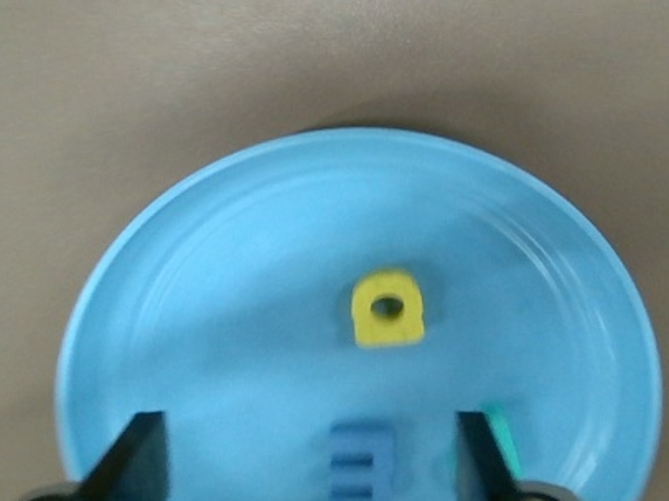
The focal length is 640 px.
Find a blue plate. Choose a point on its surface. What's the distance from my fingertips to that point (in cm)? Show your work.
Where the fingertips would meet: at (311, 438), depth ≈ 16.4 cm
Blue plate: at (211, 313), depth ≈ 21.9 cm
Ahead = object depth − fingertip depth = 21.9 − 16.4 = 5.5 cm
Right of the fingertips ≈ -3.7 cm
Down from the fingertips ≈ -2.2 cm
Straight-line distance = √(ahead² + right² + down²) = √(5.5² + (-3.7)² + (-2.2)²) = 7.0 cm
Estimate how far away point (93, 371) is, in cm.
21.0
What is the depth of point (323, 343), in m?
0.220
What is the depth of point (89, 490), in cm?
11.9
